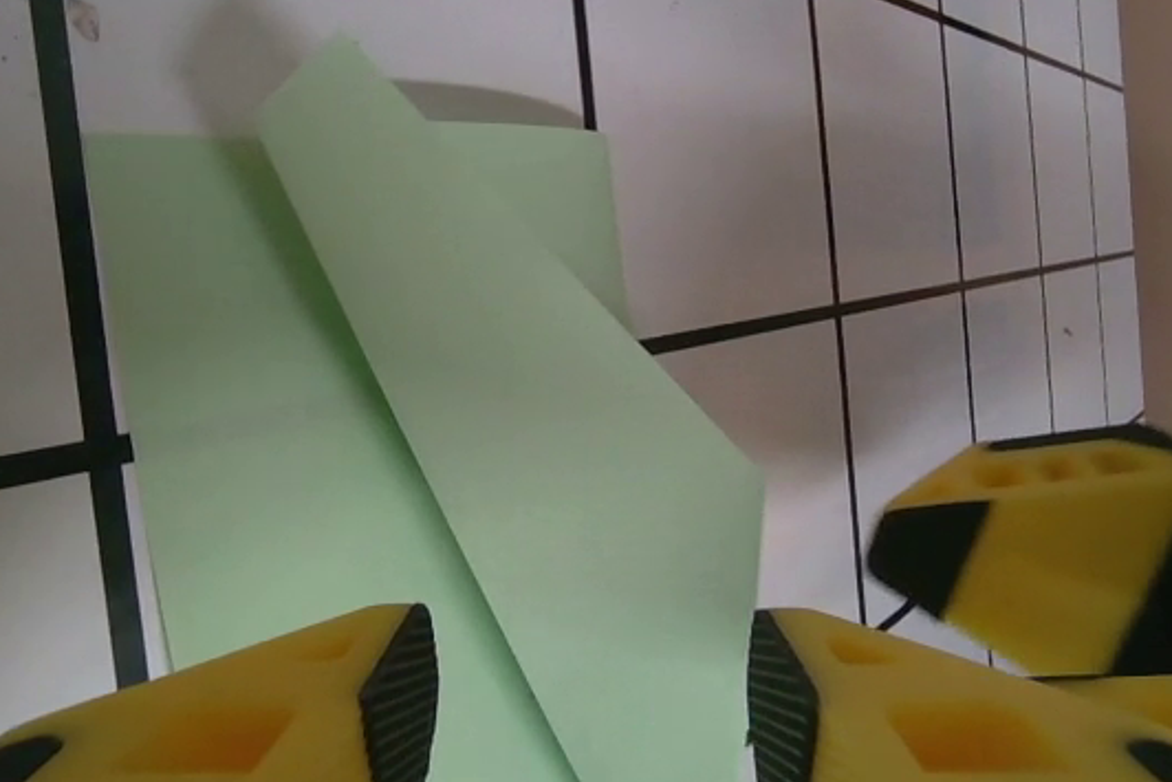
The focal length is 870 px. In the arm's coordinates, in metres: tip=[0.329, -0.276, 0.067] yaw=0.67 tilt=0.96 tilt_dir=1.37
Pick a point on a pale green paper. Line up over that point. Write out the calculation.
Pale green paper: pixel (291, 516)
Where the gripper would land: (313, 577)
Offset right in the picture ≈ -0.004 m
Offset up in the picture ≈ 0.010 m
Picture right, in the arm's axes = (cos(yaw), sin(yaw)) = (cos(0.67), sin(0.67)) = (0.784, 0.621)
Picture up, in the arm's axes = (-sin(yaw), cos(yaw)) = (-0.621, 0.784)
Move = offset right · picture right + offset up · picture up = -0.004 · (0.784, 0.621) + 0.010 · (-0.621, 0.784) = (-0.009, 0.005) m
New position = tip + move = (0.329, -0.276) + (-0.009, 0.005) = (0.320, -0.271) m
Distance to move = √((-0.009)² + 0.005²) = 0.010 m
Lined up before the move (within 0.02 m)? 0.010 < 0.02, so yes
